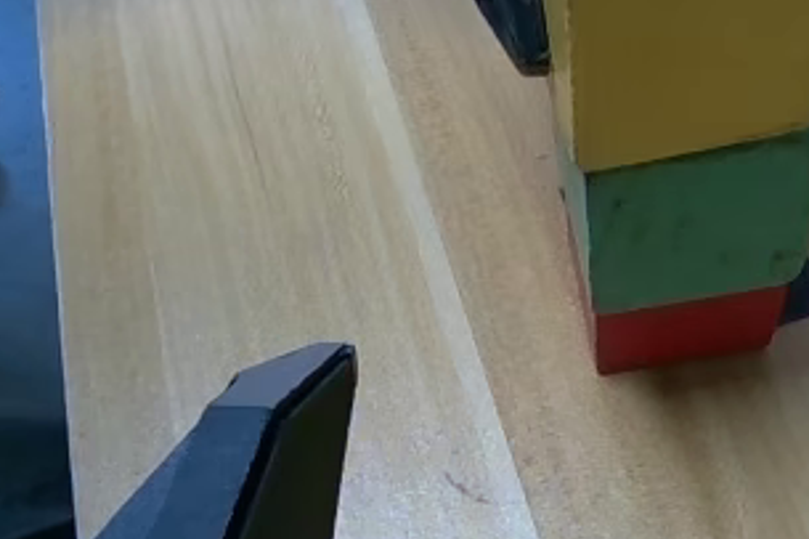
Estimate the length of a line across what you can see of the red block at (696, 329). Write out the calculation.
Physical size ~ 3.9 cm
Edges: (596, 345), (779, 317)
Apparent size = sqrt((779 - 596)**2 + (345 - 317)**2) = 185 px
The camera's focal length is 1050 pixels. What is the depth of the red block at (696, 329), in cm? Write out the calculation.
Depth = focal length * physical size / apparent size = 1050 * 3.9 / 185 = 22.1 cm
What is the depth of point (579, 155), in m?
0.15
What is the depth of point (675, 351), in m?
0.23
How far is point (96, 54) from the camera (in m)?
0.29
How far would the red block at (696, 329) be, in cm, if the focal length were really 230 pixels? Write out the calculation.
Depth = focal length * physical size / apparent size = 230 * 3.9 / 185 = 4.8 cm
